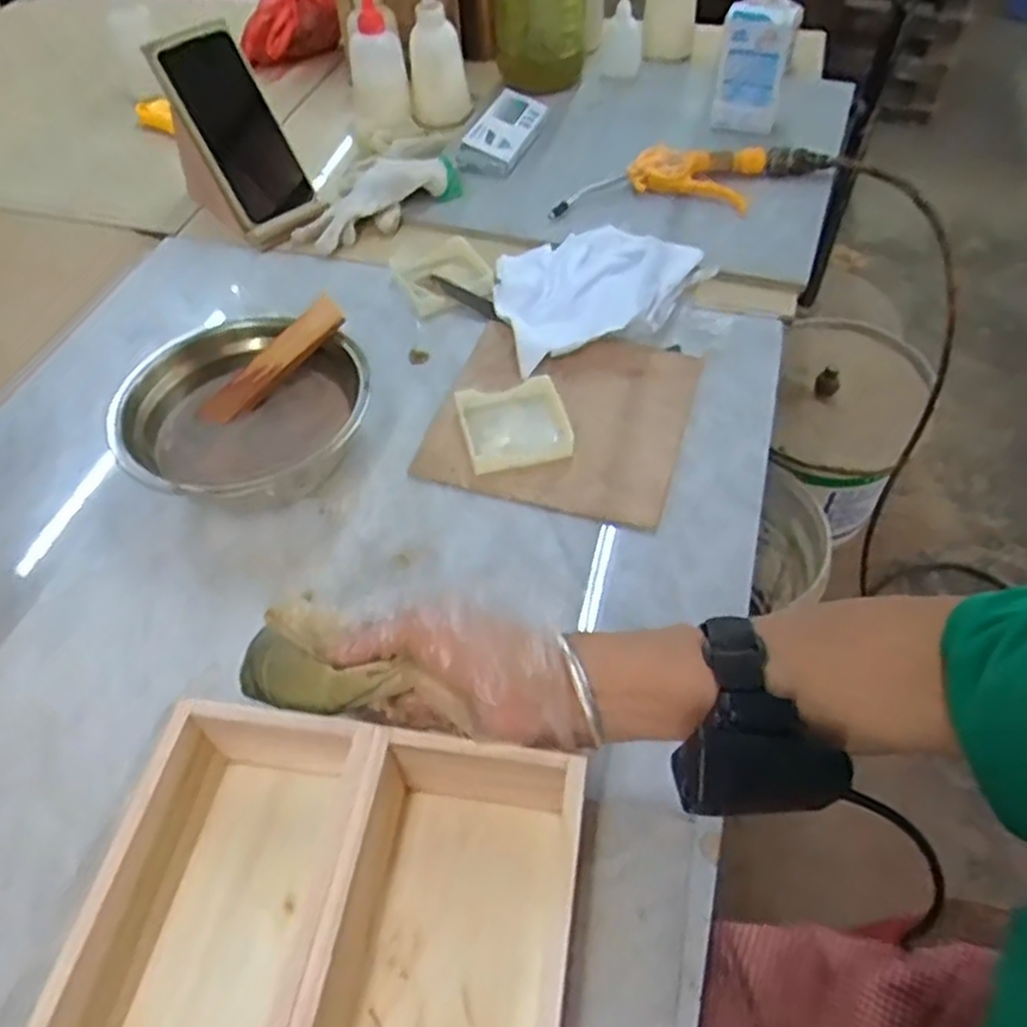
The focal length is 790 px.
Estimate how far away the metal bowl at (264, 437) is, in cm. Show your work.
Edge pixels: (107, 412), (364, 412)
Physical size across the view ≈ 18.2 cm
Apparent size = 364 − 107 = 257 px
Distance from the camera = focal length × physical size / apparent size = 790 × 18.2 / 257 = 55.9 cm
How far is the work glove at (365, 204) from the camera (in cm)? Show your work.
Edge pixels: (291, 244), (450, 159)
Physical size across the view ≈ 17.8 cm
Apparent size = √((450 − 291)² + (244 − 159)²) = 180 px
Distance from the camera = focal length × physical size / apparent size = 790 × 17.8 / 180 = 78.1 cm
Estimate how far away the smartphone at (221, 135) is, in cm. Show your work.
Edge pixels: (172, 38), (279, 237)
Physical size across the view ≈ 21.3 cm
Apparent size = √((279 − 172)² + (237 − 38)²) = 226 px
Distance from the camera = focal length × physical size / apparent size = 790 × 21.3 / 226 = 74.5 cm
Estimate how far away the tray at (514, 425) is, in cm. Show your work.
Edge pixels: (462, 435), (568, 415)
Physical size across the view ≈ 7.9 cm
Apparent size = √((568 − 462)² + (435 − 415)²) = 108 px
Distance from the camera = focal length × physical size / apparent size = 790 × 7.9 / 108 = 57.8 cm
